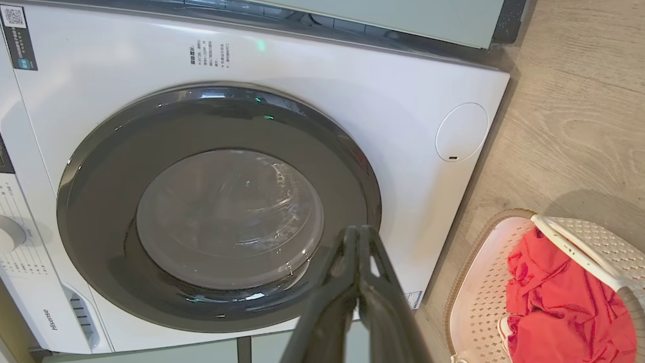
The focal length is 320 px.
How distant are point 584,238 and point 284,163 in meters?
0.41

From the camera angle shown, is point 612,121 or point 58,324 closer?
point 612,121

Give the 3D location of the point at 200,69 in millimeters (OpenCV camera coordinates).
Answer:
(-155, -144, 422)

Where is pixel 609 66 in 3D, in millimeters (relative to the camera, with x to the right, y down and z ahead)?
(391, -157, 387)

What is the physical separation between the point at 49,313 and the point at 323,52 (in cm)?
63.1

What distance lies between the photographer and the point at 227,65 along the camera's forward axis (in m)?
0.43

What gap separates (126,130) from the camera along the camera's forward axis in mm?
411

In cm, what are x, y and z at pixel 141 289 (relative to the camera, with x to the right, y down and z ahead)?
(-29.8, 17.8, 54.8)

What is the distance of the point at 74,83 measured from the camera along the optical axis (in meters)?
0.41

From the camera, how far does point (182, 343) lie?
2.178 ft

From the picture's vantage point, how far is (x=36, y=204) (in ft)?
1.55

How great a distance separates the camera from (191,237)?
57.1 cm

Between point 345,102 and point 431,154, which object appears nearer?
point 345,102

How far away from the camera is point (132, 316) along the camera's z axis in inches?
23.68

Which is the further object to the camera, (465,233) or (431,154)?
(465,233)

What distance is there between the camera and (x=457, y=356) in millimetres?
472

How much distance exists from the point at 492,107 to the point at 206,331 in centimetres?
66.7

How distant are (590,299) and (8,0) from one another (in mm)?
755

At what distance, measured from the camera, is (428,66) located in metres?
0.48

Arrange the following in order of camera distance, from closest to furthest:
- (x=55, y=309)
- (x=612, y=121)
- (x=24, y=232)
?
1. (x=612, y=121)
2. (x=24, y=232)
3. (x=55, y=309)

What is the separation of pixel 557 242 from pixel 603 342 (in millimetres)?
159

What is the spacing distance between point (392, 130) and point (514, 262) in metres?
0.28

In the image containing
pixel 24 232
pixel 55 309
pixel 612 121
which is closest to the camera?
pixel 612 121
